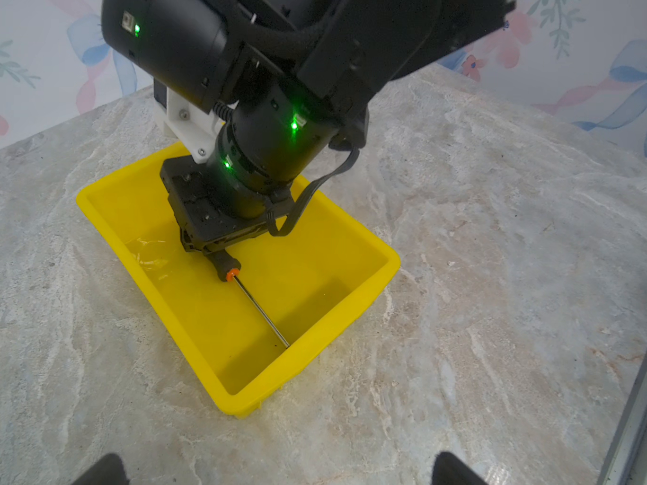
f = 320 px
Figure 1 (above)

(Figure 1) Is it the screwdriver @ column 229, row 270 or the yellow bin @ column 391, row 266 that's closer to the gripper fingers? the yellow bin
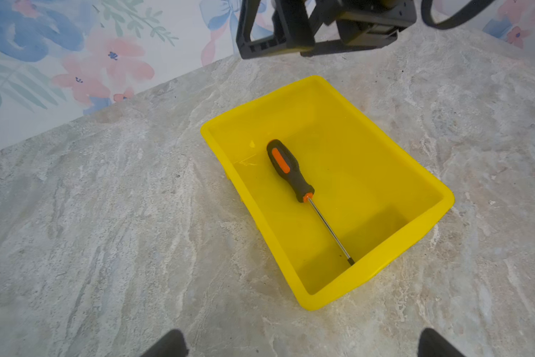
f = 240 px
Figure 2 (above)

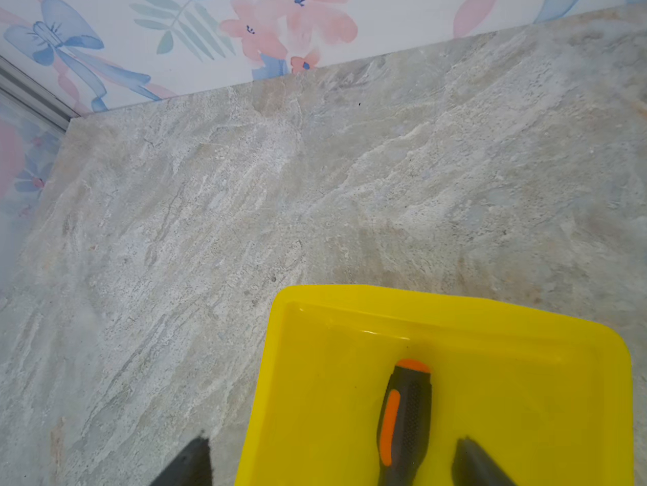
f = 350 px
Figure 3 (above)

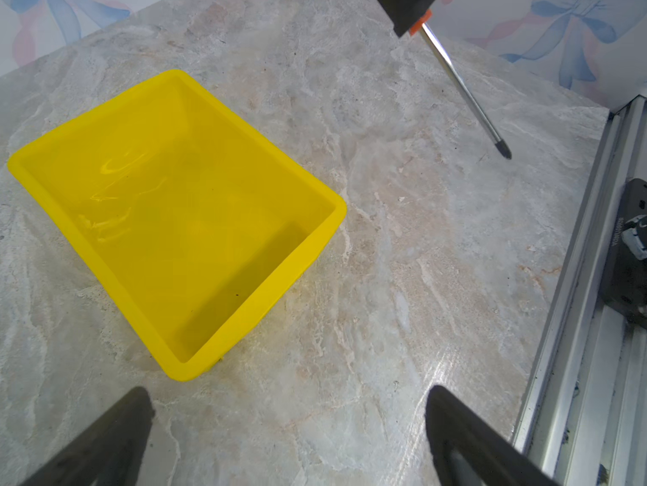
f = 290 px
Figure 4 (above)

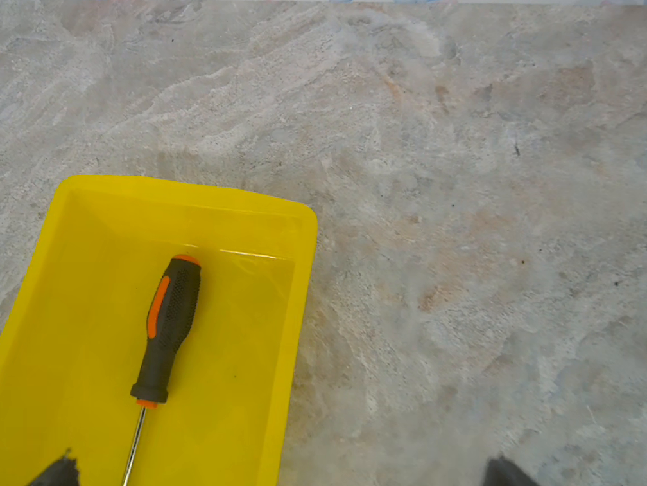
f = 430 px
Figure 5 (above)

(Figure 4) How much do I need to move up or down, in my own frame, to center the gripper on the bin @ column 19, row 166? up by 1.2 in
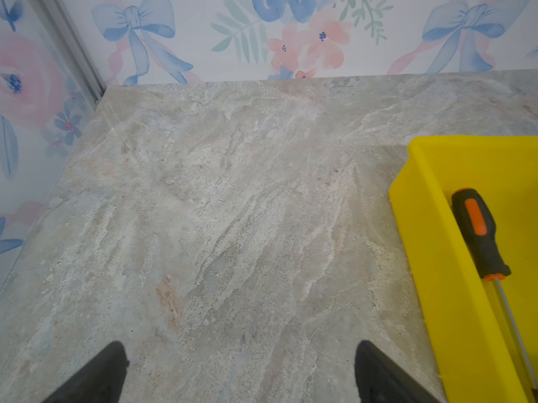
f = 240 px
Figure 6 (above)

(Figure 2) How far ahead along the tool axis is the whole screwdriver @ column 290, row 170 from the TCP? 9.2 in
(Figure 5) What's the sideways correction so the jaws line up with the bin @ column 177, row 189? left by 2.7 in
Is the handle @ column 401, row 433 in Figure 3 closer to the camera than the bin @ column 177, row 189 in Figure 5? yes
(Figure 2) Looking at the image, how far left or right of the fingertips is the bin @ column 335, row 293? right by 1.1 in
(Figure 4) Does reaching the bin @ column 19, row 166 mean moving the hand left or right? left
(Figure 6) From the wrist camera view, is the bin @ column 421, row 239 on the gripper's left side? no
